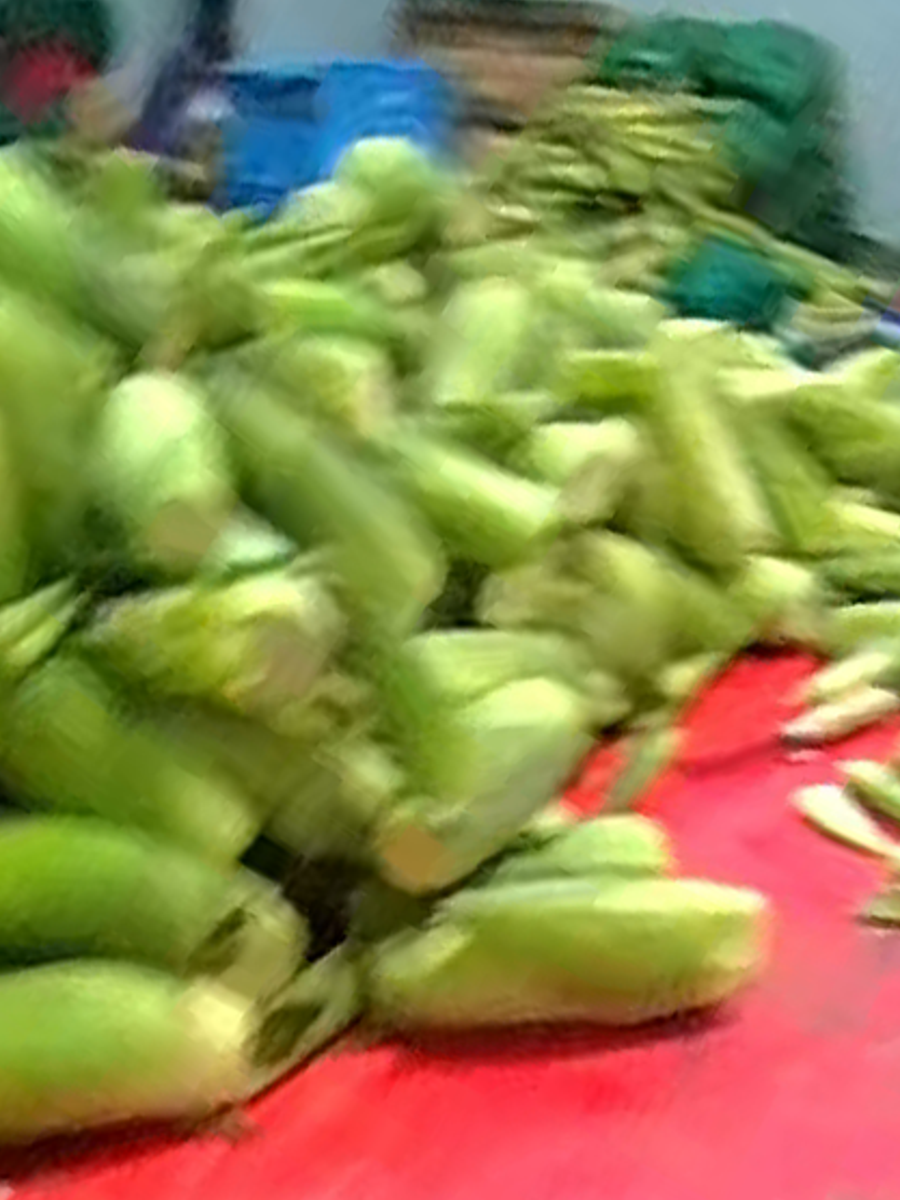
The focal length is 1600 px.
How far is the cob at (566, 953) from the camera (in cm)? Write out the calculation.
Edge pixels: (366, 961), (767, 948)
Physical span ≈ 21.5 cm
Apparent span = √((767 − 366)² + (961 − 948)²) = 401 px
Distance = focal length × physical span ÷ apparent span = 1600 × 21.5 ÷ 401 = 85.8 cm
